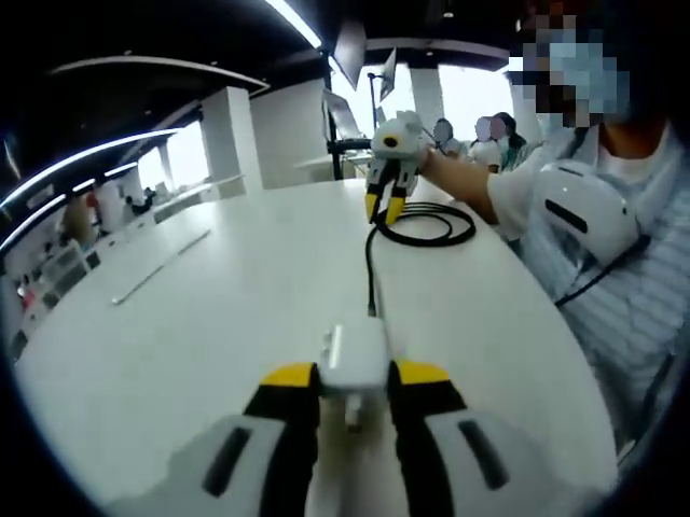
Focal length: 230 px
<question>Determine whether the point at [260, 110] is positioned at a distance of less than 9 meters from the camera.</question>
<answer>yes</answer>
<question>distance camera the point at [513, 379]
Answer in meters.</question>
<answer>~0.103 meters</answer>
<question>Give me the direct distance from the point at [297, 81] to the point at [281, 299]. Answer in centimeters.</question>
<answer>~543.9 centimeters</answer>
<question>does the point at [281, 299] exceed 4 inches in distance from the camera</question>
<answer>yes</answer>
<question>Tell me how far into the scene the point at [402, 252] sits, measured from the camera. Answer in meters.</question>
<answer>~0.273 meters</answer>
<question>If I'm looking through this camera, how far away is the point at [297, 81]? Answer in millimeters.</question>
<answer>~3810 millimeters</answer>
